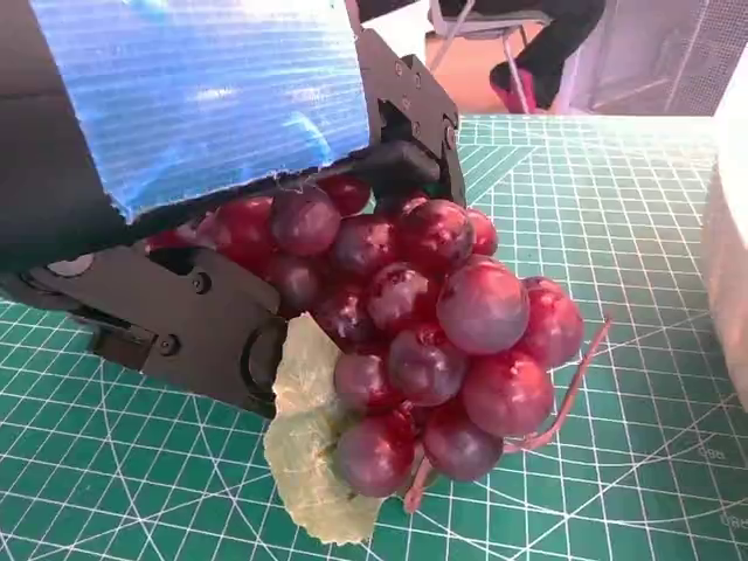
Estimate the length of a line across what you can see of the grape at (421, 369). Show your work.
Physical size ≈ 1.5 cm
Edges: (399, 392), (448, 342)
Apparent size = √((448 - 399)² + (392 - 342)²) = 70 px
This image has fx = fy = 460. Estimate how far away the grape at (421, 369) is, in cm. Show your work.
Depth = focal length × physical size / apparent size = 460 × 1.5 / 70 = 9.9 cm
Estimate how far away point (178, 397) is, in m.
0.152
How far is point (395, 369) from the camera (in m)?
0.097
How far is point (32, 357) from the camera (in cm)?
16.9
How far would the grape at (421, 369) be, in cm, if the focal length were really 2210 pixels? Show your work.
Depth = focal length × physical size / apparent size = 2210 × 1.5 / 70 = 47.4 cm
